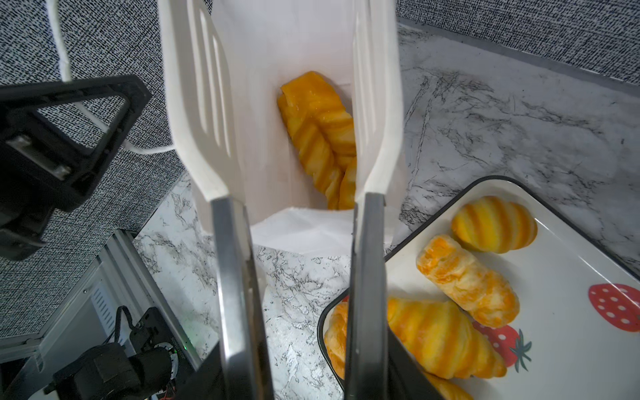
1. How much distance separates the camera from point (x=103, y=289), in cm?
49.8 centimetres
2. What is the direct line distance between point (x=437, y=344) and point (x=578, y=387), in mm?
157 millimetres
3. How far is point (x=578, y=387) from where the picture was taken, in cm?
25.0 centimetres
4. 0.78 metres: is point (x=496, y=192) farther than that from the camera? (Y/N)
N
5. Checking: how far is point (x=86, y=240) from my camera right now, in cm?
49.9 centimetres
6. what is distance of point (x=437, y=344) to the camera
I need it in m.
0.258 metres
